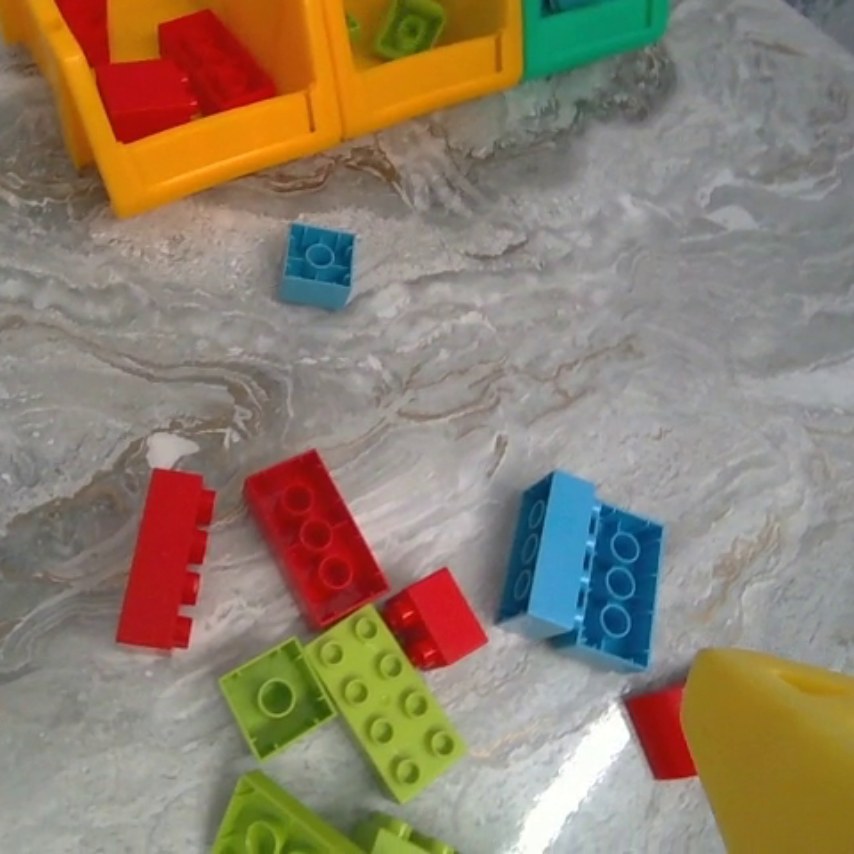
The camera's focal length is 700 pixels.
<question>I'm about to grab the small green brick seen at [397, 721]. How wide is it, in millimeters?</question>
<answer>32 millimeters</answer>
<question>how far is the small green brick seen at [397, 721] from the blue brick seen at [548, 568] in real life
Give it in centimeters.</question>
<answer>8.3 centimeters</answer>
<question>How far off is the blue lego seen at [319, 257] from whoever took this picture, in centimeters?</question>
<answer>32.9 centimeters</answer>
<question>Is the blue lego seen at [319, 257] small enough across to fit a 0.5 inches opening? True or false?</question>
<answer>false</answer>
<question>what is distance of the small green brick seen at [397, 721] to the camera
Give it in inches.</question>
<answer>9.9 inches</answer>
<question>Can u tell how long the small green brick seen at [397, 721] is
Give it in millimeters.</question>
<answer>62 millimeters</answer>
